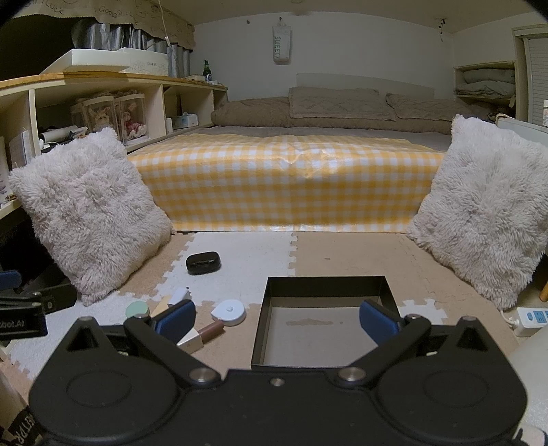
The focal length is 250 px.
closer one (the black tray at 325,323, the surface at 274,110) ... the black tray at 325,323
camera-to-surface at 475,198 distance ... 41.4 centimetres
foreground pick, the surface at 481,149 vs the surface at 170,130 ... the surface at 481,149
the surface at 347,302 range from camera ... 42.9 centimetres
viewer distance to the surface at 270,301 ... 42.2 centimetres
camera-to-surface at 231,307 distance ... 42.8 centimetres
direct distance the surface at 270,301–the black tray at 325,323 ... 10.1 centimetres
